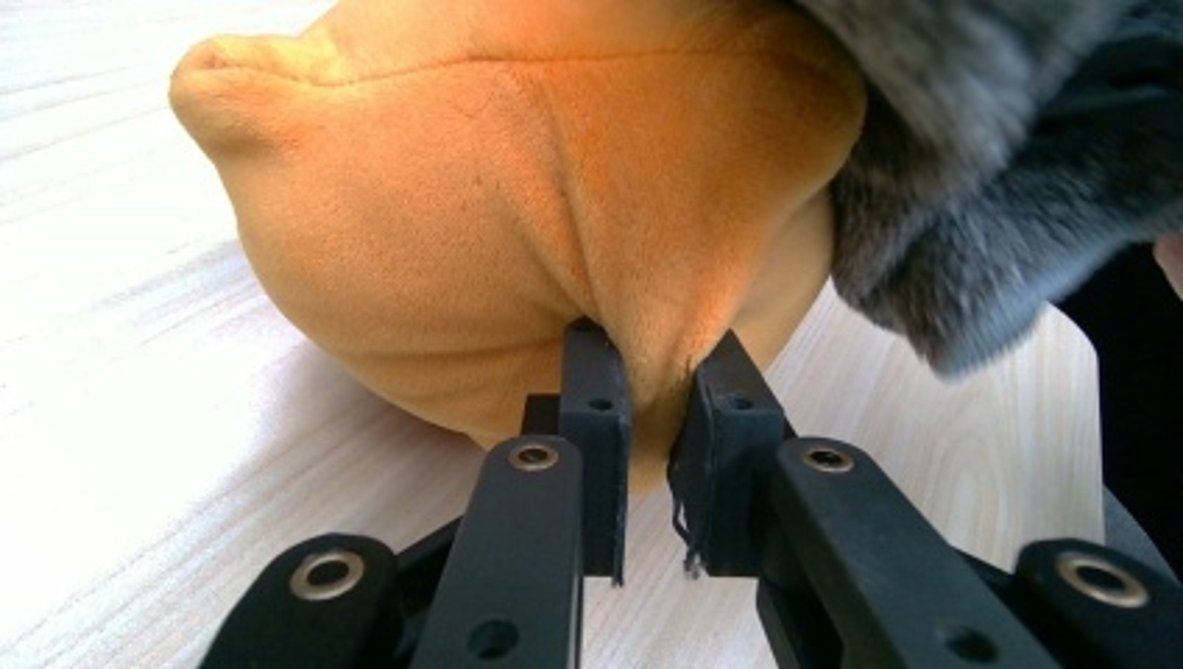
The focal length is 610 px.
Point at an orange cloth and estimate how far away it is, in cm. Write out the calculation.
Position in the image: (511, 165)
Opposite edges: (244, 242), (830, 242)
Apparent size = 830 - 244 = 586 px
True size: about 9.6 cm
Distance = focal length * true size / apparent size = 610 * 9.6 / 586 = 10.0 cm
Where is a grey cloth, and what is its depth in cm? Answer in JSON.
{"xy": [983, 216], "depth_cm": 10.7}
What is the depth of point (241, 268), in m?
0.17
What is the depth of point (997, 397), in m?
0.28
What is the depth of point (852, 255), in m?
0.10
